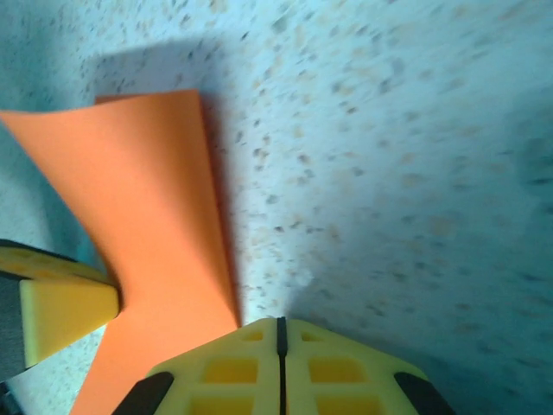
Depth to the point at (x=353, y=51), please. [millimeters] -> 71 millimeters.
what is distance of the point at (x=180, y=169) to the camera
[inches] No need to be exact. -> About 4 inches.
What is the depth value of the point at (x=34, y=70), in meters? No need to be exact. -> It's about 0.19 meters away.
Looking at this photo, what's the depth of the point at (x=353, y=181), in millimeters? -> I'd estimate 76 millimeters.
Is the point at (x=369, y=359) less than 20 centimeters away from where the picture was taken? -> Yes.
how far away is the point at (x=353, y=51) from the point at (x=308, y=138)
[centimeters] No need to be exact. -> ~2 centimeters
